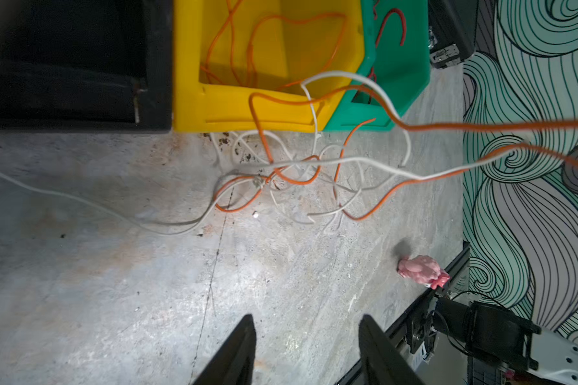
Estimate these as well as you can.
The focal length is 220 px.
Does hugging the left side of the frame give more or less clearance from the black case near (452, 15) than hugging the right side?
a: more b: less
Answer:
a
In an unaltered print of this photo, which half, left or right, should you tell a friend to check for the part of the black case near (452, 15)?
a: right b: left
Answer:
a
